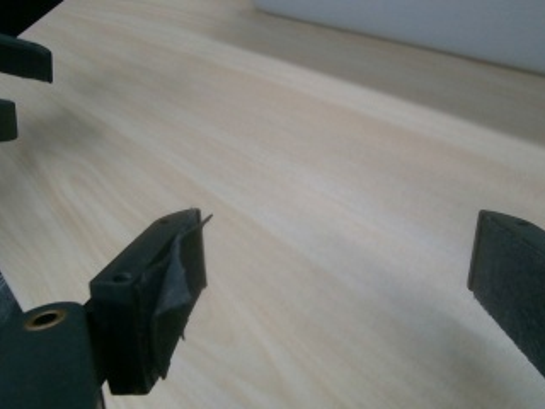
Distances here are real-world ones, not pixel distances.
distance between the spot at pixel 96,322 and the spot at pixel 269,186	5 inches
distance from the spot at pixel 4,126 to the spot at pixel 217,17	7 inches
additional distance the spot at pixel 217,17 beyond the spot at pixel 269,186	4 inches
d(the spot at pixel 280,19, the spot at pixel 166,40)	4 inches
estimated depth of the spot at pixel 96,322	3 inches
